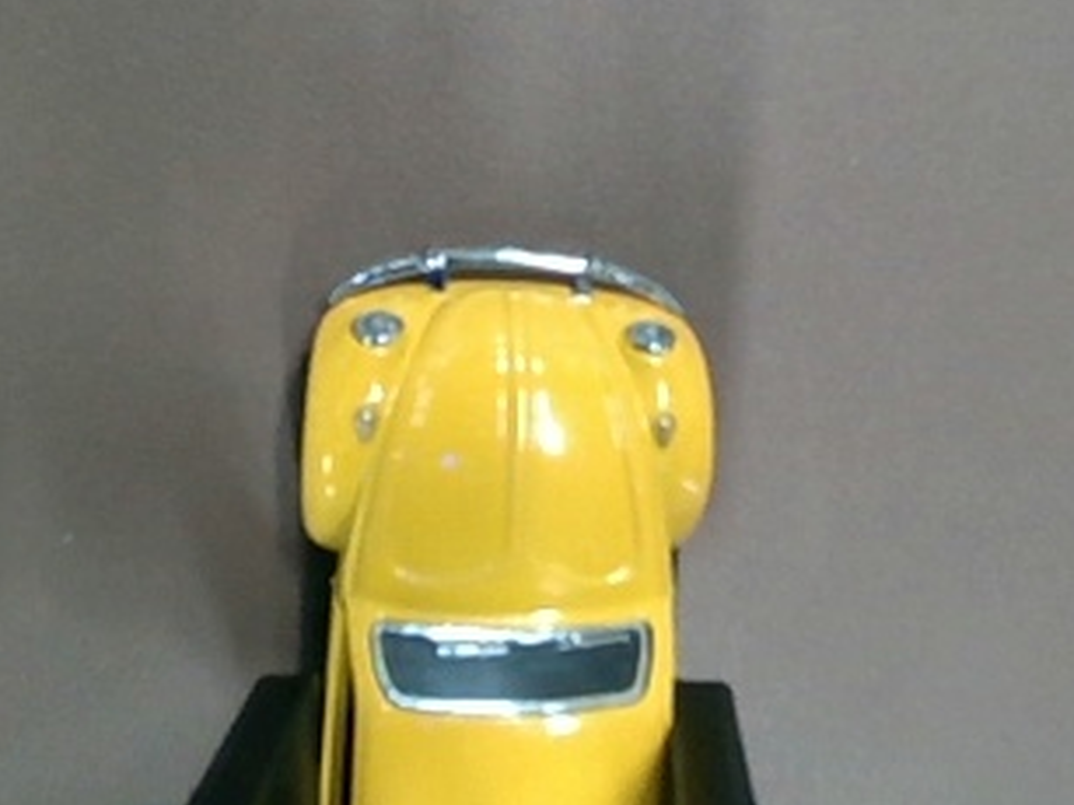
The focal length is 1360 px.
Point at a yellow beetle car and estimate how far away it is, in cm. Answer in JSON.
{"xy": [505, 407], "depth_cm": 13.7}
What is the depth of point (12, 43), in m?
0.151
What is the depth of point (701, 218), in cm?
16.5
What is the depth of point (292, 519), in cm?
16.3
